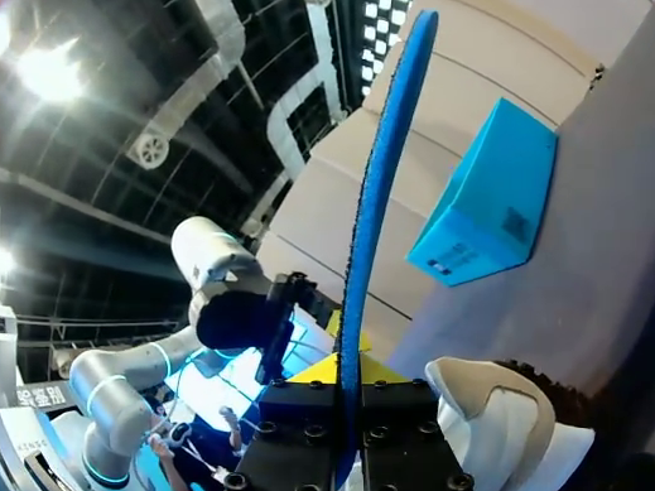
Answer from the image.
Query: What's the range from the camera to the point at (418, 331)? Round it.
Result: ~68 centimeters
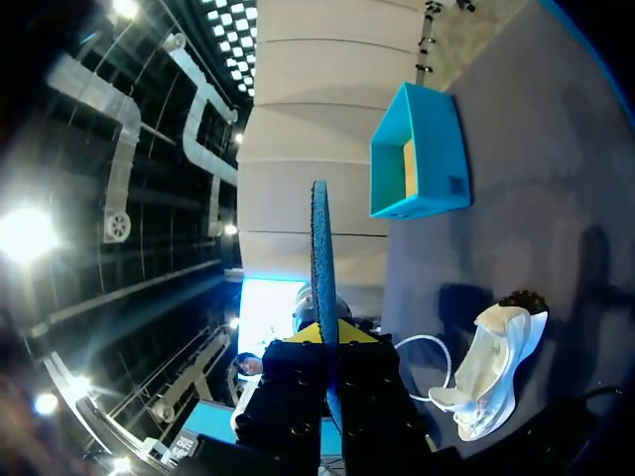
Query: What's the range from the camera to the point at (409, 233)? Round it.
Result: ~72 centimeters
